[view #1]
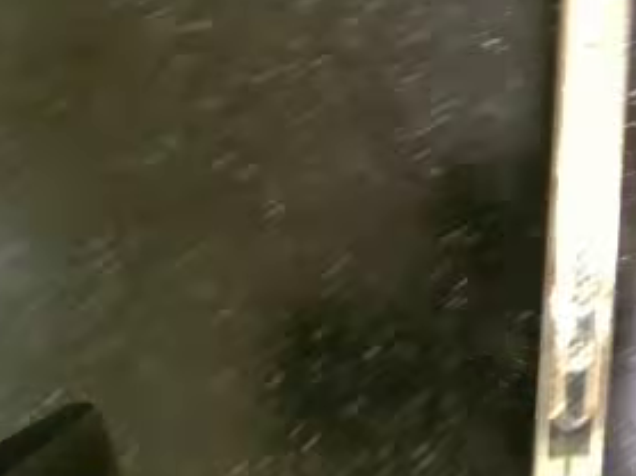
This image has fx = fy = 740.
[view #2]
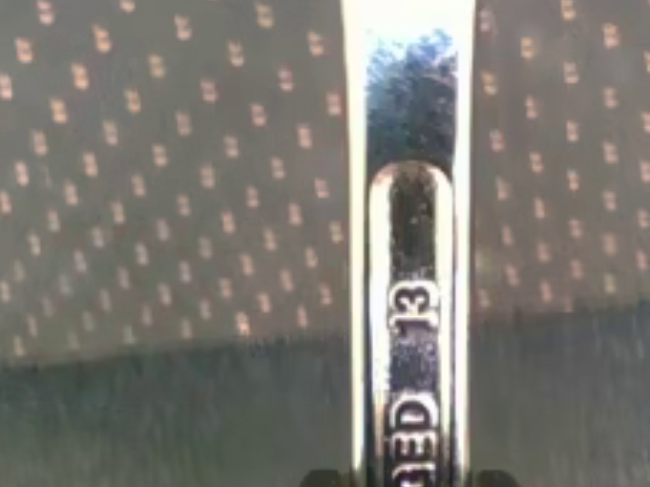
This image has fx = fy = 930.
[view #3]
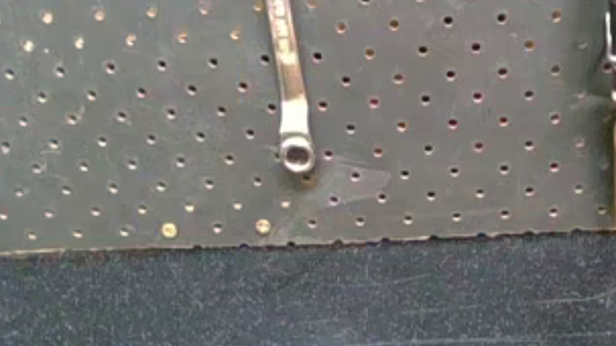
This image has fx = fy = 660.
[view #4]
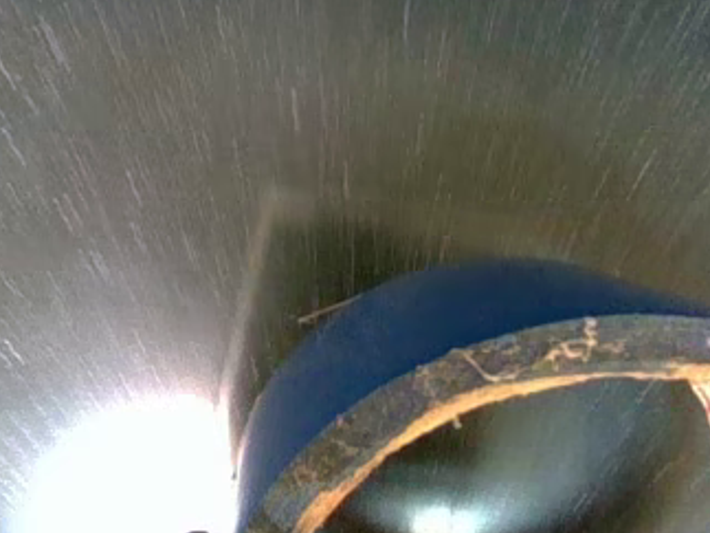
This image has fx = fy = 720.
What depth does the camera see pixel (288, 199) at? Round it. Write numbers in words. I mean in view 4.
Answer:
fourteen centimetres
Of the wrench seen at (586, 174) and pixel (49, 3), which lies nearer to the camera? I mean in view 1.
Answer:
the wrench seen at (586, 174)
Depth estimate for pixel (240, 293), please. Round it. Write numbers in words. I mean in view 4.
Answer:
fourteen centimetres
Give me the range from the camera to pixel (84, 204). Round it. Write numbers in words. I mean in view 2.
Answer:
thirty-five centimetres
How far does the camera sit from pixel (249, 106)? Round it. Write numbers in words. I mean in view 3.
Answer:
thirty-four centimetres
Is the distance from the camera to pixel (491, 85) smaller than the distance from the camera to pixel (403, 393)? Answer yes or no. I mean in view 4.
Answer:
no
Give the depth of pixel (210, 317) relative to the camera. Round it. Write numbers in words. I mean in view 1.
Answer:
sixteen centimetres
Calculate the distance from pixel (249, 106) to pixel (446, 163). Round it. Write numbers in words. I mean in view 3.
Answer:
eleven centimetres
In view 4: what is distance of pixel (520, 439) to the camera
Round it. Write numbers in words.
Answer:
fourteen centimetres
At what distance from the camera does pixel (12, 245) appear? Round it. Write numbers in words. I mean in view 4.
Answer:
fourteen centimetres
